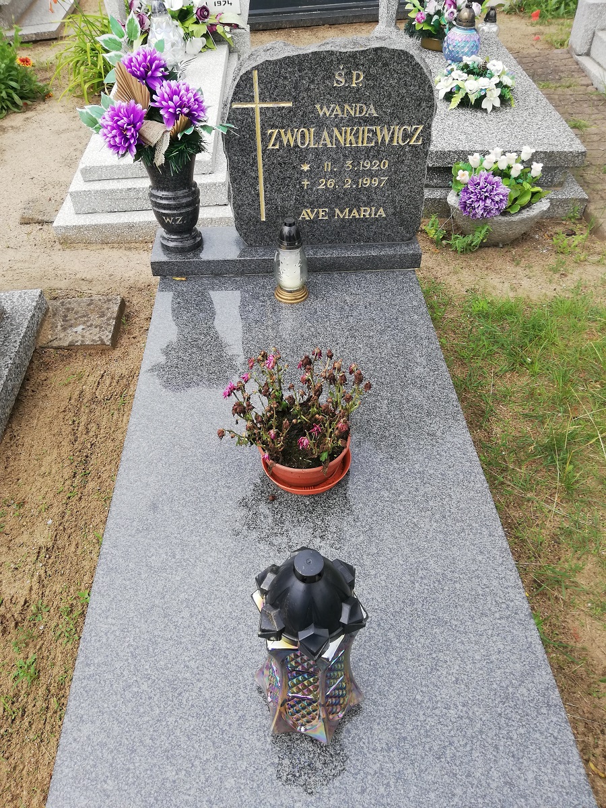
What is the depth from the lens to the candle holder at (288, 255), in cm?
182.1
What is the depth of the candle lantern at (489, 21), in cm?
398.2
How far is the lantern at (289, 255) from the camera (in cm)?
182.1
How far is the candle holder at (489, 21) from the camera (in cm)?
398.2
